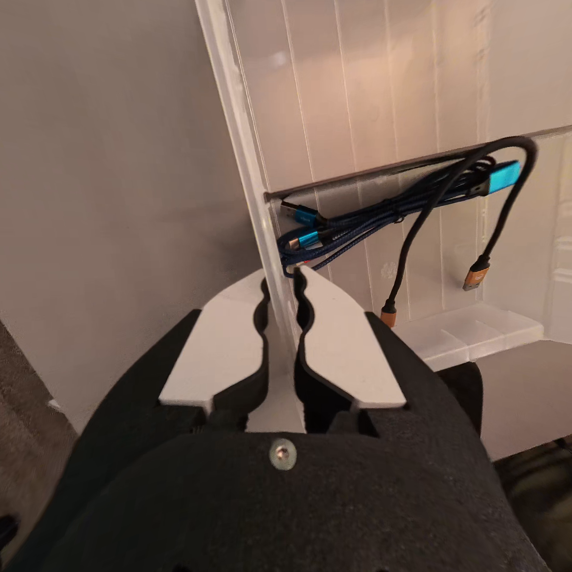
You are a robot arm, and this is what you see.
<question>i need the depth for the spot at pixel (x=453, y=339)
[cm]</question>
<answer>It's 19.7 cm away.</answer>
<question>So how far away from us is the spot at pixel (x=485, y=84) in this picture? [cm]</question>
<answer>Estimated at 18.3 cm.</answer>
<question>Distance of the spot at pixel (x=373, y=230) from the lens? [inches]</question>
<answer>7.0 in, roughly.</answer>
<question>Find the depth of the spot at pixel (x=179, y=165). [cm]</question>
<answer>Maybe 16.7 cm.</answer>
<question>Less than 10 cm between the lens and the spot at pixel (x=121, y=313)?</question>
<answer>no</answer>
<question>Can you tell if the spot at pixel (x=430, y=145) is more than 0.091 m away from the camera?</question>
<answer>yes</answer>
